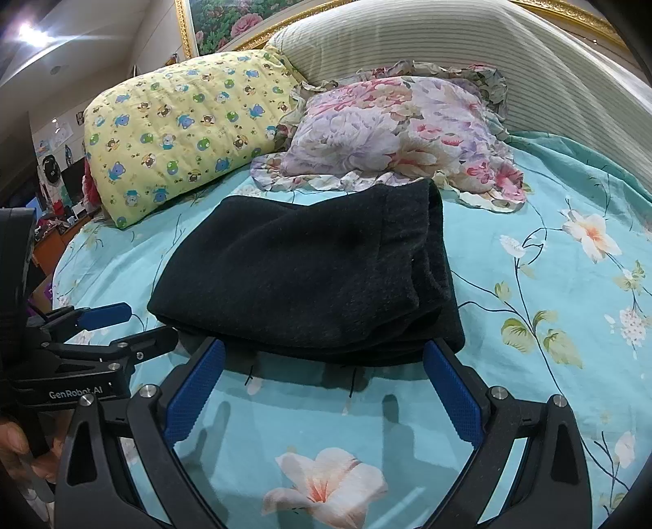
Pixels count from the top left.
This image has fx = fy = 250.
[request] What is the depth value of the spot at pixel (335, 78)? Round it.
[reply] 44 cm
[request] At what distance from the camera does the spot at pixel (456, 192) appear? Round it.
[reply] 29 cm
[request] From where this photo was taken, how far away is the spot at pixel (275, 392)? Round it.
[reply] 16 cm
[request] Can you tell how far the spot at pixel (285, 95) is from the camera? Round it.
[reply] 47 cm
[request] How far into the scene is the spot at pixel (396, 270), counting from the camera? Round it.
[reply] 12 cm
[request] Range to the spot at pixel (509, 245)? Round it.
[reply] 22 cm
[request] The spot at pixel (256, 180) is how far from the camera? Round it.
[reply] 43 cm
[request] how far between the spot at pixel (285, 95) and the spot at pixel (275, 392)
Round it.
[reply] 58 cm
